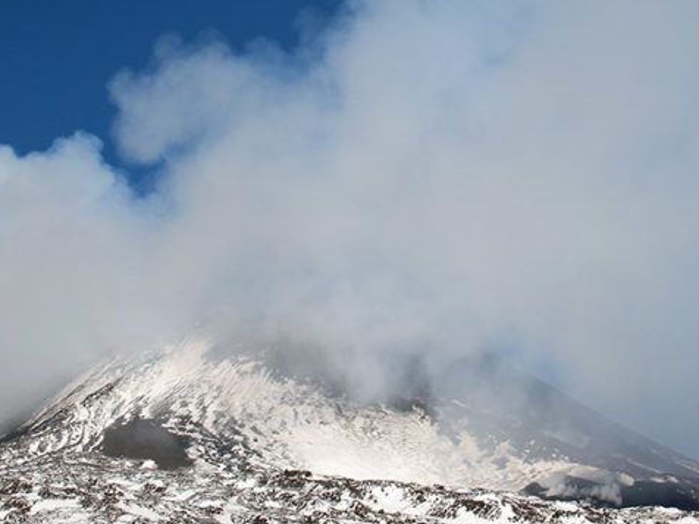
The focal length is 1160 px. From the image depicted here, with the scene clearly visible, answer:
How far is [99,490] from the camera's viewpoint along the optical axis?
7932cm

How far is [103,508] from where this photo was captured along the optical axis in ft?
240

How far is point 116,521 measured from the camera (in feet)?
230

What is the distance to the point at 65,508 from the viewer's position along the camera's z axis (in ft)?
239

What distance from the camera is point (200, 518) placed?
7278 centimetres

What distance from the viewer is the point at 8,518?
2760 inches
